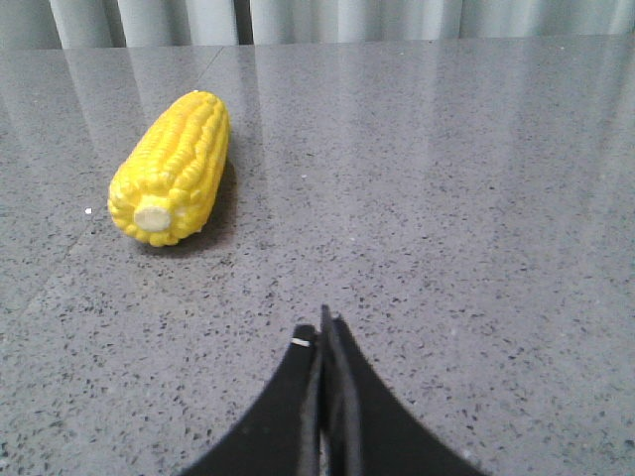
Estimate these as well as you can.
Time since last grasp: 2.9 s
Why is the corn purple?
The corn isn't purple; it's yellow.

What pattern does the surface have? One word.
Speckled

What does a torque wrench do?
It tightens a fastener to a specific torque.

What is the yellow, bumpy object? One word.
Corn

What's the z-distance of the corn at (x=174, y=167) from the camera?
23.4 centimeters.

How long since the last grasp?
2.9 seconds

